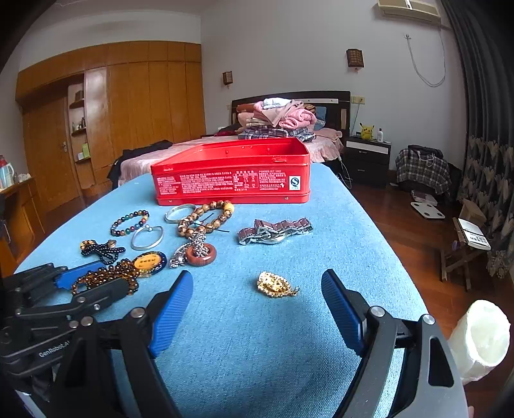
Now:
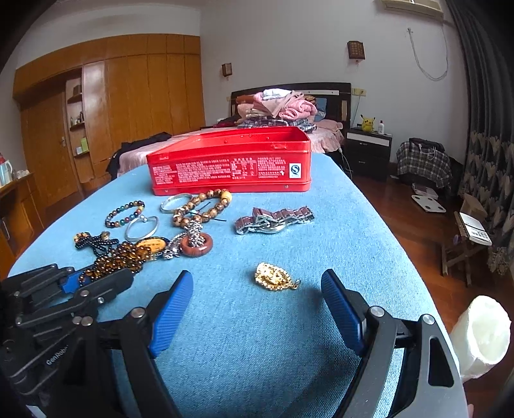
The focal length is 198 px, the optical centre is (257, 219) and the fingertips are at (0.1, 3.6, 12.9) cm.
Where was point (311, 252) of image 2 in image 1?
[309, 261]
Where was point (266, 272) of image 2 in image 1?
[267, 280]
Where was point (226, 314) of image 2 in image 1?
[231, 318]
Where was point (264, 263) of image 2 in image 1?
[266, 272]
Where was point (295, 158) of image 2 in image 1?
[295, 170]
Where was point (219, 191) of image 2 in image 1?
[221, 202]
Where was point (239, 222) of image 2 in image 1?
[241, 233]
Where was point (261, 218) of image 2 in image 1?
[262, 229]
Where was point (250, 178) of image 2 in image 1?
[252, 190]
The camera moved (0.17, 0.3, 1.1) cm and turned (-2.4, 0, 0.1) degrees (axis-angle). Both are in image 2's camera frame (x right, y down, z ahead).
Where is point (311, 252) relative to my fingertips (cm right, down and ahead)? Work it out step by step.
In image 1: (309, 261)
Lens distortion: small
Without the rotation = (309, 261) rotated by (2.4, 0, -0.1) degrees = (309, 252)
Disparity in x = 309 - 311 = -2 px, too small to triangulate
Depth by eye ≈ 15.5 cm
Right of the camera ≈ 4.4 cm
Down from the camera ≈ 2.7 cm
Offset = (right, down, depth) - fingertips = (4.4, 2.7, 15.5) - (0.1, 3.6, 12.9) = (4.3, -0.9, 2.6) cm
Between the fingers? no
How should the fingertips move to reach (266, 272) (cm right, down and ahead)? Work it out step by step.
In image 1: (267, 280)
Lens distortion: small
Without the rotation = (267, 280) rotated by (2.4, 0, -0.1) degrees = (267, 271)
Disparity in x = 267 - 266 = 1 px, too small to triangulate
Depth by eye ≈ 13.1 cm
Right of the camera = (x - centre x) × depth / focal length = (266 - 257) × 13.1 / 198 = 0.6 cm
Down from the camera = (y - centre y) × depth / focal length = (272 - 219) × 13.1 / 198 = 3.5 cm
Offset = (right, down, depth) - fingertips = (0.6, 3.5, 13.1) - (0.1, 3.6, 12.9) = (0.5, -0.1, 0.2) cm
Between the fingers? yes
